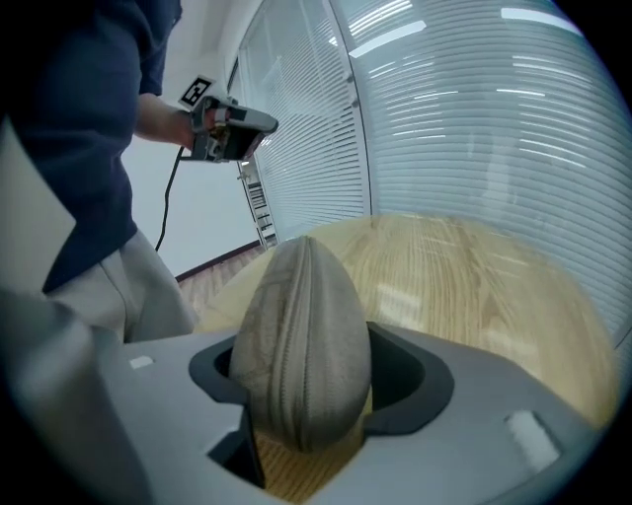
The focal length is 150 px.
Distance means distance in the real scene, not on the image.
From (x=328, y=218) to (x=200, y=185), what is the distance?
1.934 meters

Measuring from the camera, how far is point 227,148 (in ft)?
0.791

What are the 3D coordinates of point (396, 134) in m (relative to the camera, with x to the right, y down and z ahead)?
(0.237, -0.350, 0.347)

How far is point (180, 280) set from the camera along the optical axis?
1670 millimetres

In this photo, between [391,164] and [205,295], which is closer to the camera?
[391,164]

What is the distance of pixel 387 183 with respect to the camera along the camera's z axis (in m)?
0.447

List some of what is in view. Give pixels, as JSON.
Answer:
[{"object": "glasses case", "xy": [307, 326]}]

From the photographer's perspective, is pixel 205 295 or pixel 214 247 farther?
pixel 214 247

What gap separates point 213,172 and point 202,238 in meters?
0.915

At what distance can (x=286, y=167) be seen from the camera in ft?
2.904

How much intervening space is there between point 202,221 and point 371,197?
212.3 centimetres

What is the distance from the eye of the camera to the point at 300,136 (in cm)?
66.5

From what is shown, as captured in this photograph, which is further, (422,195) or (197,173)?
(197,173)

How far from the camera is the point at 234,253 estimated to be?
79.03 inches

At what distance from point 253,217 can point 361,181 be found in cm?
168.7

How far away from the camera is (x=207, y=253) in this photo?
5.969 feet

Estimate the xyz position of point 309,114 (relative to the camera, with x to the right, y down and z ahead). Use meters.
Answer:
(-0.036, -0.640, 0.553)

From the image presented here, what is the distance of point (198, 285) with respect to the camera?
4.881 feet
